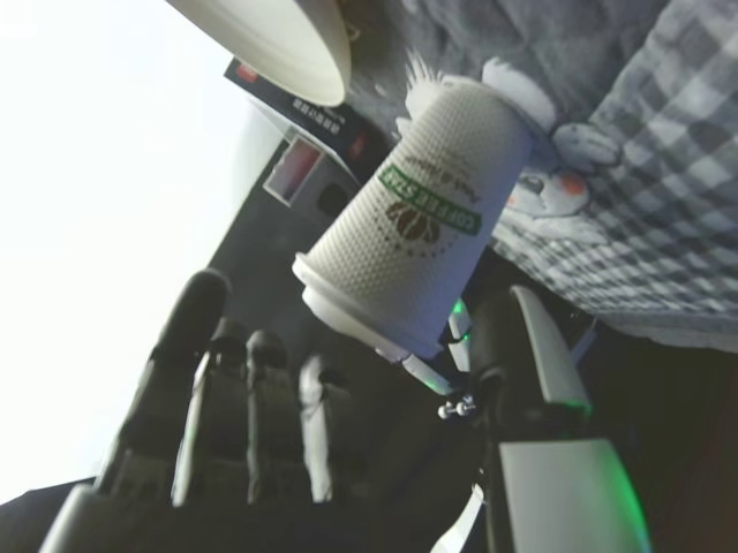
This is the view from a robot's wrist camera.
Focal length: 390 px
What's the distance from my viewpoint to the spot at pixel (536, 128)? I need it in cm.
16.2 cm
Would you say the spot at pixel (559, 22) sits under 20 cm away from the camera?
yes
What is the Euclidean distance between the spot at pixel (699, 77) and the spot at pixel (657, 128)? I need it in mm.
25 mm
